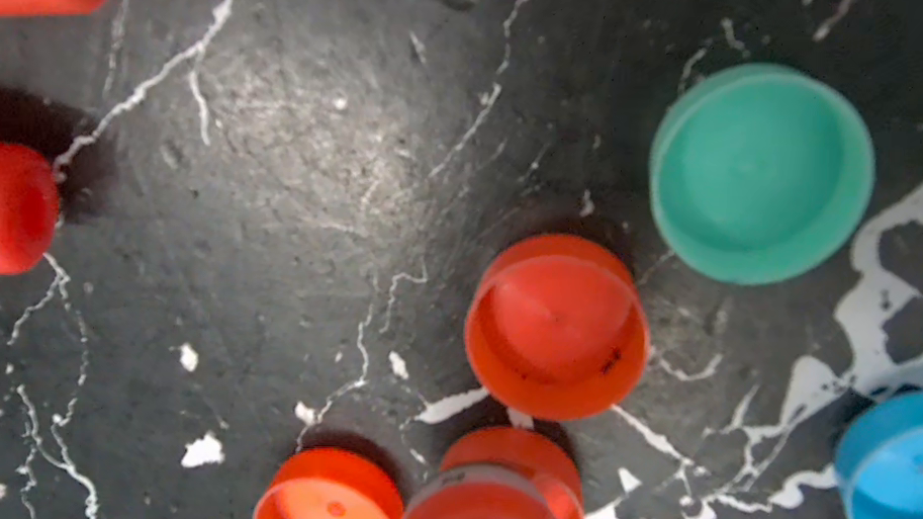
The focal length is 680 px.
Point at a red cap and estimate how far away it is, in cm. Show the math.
Location: (556, 324)
Opposite edges: (538, 416), (582, 239)
Size in pixels = √((582 - 538)² + (416 - 239)²) = 182 px
True size ≈ 2.8 cm
Depth = focal length · true size / size in pixels = 680 · 2.8 / 182 = 10.5 cm
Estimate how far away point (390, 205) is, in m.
0.101
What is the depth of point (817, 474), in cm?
11.1
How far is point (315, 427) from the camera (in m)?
0.119
